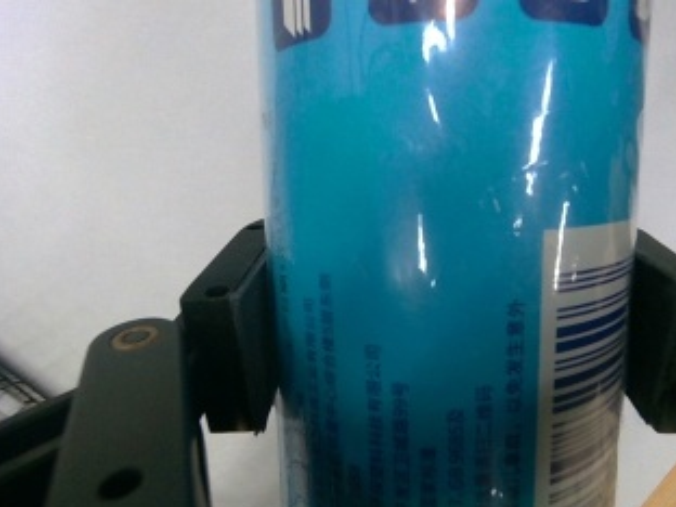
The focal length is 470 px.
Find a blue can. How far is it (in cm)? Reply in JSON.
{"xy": [453, 105], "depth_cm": 5.9}
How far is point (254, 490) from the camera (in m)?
0.196
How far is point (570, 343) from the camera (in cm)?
6.9
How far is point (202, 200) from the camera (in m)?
0.186
